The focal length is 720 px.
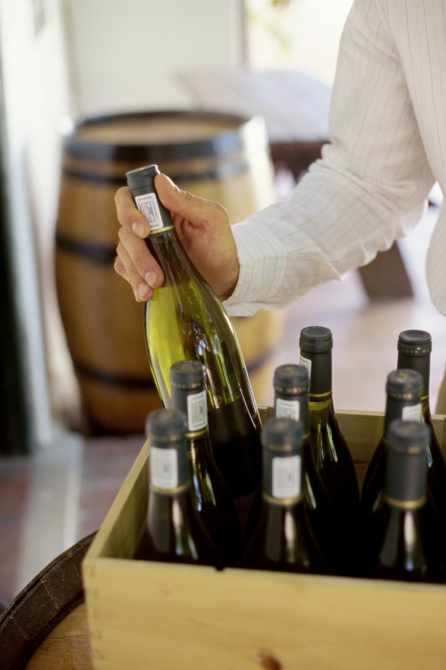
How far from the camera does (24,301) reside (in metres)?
2.17

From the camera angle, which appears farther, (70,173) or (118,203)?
(70,173)

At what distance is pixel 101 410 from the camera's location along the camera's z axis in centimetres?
221

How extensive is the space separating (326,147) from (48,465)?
1556 mm

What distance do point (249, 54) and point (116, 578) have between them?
4.68 m

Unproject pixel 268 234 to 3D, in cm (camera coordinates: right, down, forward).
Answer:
(6, -13, 93)

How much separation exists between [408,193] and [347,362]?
169 cm

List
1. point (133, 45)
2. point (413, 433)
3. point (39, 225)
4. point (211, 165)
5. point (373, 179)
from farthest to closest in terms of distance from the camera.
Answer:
1. point (133, 45)
2. point (39, 225)
3. point (211, 165)
4. point (373, 179)
5. point (413, 433)

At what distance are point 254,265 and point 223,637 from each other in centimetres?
48

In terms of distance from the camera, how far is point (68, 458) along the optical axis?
229 centimetres

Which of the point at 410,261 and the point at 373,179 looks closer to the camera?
the point at 373,179

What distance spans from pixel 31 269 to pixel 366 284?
58.8 inches

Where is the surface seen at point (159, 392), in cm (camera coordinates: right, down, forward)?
(-7, 7, 81)

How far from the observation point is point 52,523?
2.00 meters

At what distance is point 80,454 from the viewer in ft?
7.59

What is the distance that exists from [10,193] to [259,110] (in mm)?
1076

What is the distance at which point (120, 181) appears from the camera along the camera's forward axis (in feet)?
5.94

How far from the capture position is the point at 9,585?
1756 mm

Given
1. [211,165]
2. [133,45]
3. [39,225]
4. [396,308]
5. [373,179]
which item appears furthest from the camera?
[133,45]

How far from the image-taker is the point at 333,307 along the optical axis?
124 inches

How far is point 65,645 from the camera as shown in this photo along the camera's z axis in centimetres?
75

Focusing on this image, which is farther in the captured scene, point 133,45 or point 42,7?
point 133,45

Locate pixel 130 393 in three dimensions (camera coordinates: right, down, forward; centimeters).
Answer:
(-27, 17, 210)
